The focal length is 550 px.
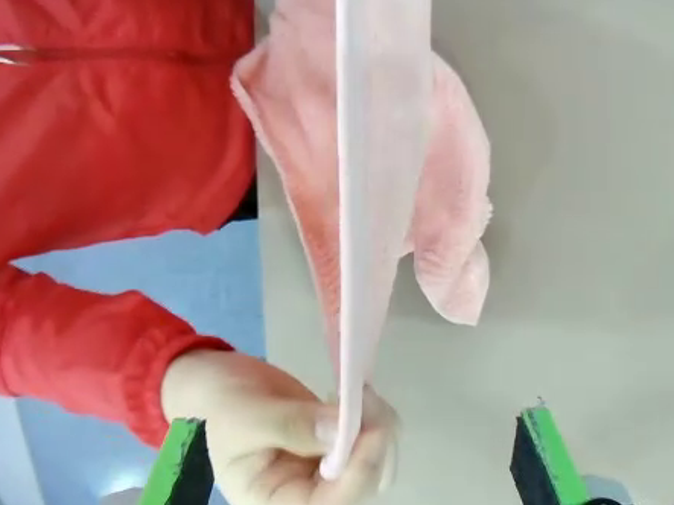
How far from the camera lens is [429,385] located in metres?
0.617

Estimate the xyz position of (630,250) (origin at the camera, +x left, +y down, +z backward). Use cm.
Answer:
(-28.6, -0.4, -48.7)

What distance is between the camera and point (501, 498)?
590 millimetres

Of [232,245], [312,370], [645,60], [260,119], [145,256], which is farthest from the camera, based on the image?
[145,256]

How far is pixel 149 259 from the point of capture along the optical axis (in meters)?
2.100

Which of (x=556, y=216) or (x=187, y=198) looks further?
(x=187, y=198)

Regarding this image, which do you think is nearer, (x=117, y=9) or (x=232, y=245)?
(x=117, y=9)

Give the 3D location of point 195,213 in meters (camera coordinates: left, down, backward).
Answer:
(0.188, -0.052, -0.715)

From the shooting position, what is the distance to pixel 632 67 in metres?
0.460

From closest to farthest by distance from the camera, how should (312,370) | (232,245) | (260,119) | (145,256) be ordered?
(260,119)
(312,370)
(232,245)
(145,256)

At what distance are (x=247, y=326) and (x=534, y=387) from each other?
1.450m

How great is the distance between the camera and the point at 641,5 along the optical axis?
0.444 m

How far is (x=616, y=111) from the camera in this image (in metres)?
0.475

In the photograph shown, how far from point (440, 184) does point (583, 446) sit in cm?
32.4

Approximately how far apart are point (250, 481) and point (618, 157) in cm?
43.9

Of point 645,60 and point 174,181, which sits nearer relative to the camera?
point 645,60

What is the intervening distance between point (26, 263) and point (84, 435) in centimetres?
94.5

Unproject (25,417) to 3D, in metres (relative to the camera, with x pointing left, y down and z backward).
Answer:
(1.942, 0.995, -2.935)

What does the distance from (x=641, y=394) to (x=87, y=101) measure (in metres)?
0.629

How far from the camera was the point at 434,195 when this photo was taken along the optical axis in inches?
20.92

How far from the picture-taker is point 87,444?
8.514 ft

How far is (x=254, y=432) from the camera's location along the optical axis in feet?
0.836

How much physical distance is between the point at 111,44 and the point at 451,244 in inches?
15.23
